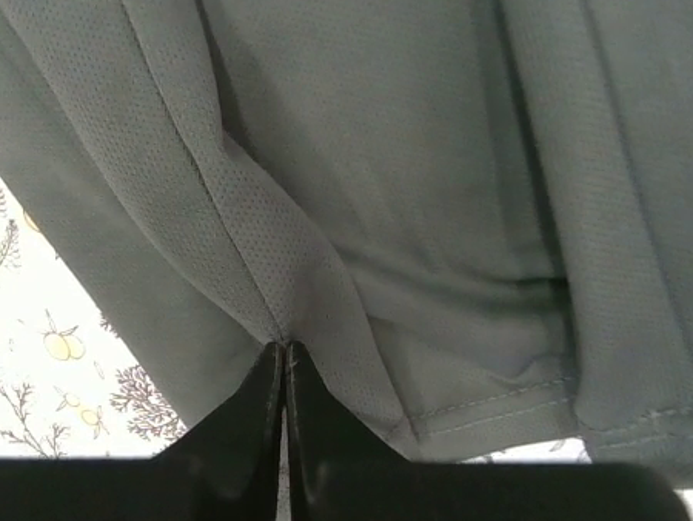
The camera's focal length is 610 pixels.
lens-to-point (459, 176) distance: 14.8 centimeters
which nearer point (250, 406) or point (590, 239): Point (250, 406)
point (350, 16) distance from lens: 13.6 centimeters
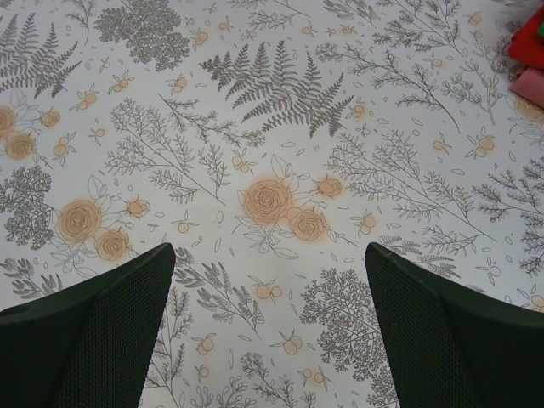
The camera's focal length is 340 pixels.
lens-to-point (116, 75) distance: 34.2 centimeters
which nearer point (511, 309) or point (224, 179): Point (511, 309)
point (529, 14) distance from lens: 33.2 centimeters
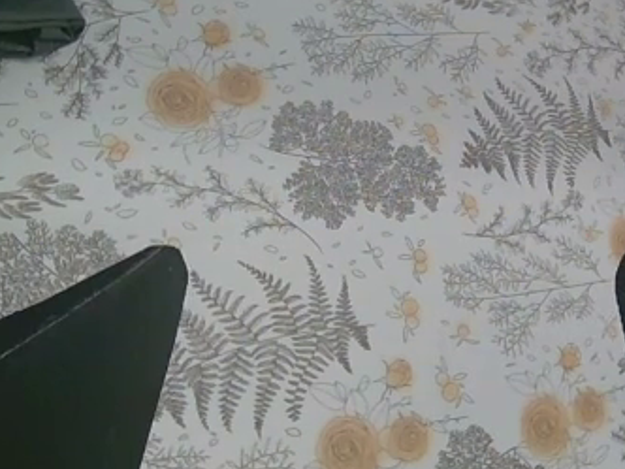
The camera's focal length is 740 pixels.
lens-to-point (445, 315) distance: 49.5 centimeters
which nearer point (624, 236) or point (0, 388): Point (0, 388)
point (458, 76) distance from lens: 55.3 centimeters
